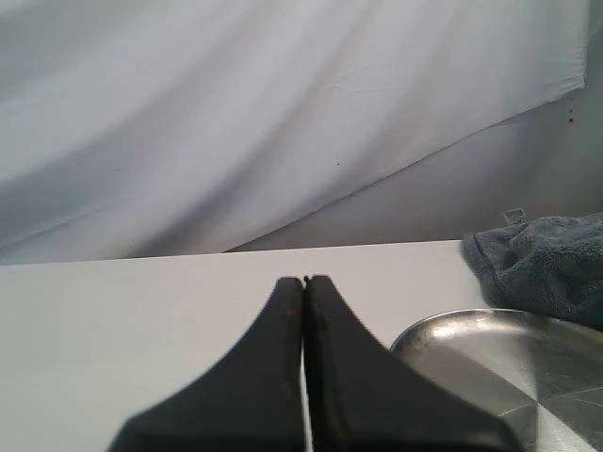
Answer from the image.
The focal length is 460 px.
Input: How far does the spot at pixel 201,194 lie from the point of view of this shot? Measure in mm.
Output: The depth is 703 mm.
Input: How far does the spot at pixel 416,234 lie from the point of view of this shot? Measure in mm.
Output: The depth is 811 mm.
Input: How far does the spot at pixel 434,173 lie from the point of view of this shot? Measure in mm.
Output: The depth is 761 mm.
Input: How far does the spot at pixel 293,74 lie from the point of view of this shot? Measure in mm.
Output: The depth is 652 mm.
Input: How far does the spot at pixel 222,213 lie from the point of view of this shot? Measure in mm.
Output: The depth is 723 mm.
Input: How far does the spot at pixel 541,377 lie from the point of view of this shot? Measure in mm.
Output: The depth is 316 mm.
